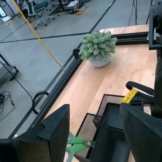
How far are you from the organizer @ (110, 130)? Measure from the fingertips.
30.2 centimeters.
